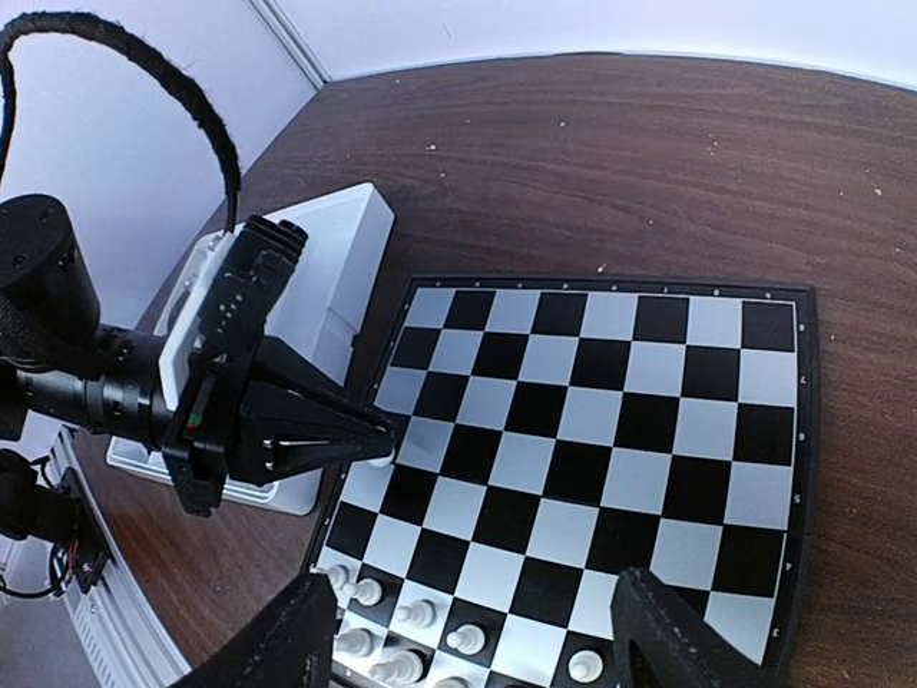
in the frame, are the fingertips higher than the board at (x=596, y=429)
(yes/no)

no

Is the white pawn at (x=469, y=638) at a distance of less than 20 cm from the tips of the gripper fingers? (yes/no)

yes

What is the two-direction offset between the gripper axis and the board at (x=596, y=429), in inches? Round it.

right 3 in, then down 2 in

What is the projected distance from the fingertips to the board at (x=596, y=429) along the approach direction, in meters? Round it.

0.15 m

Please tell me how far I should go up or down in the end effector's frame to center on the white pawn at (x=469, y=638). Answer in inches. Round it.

down 5 in

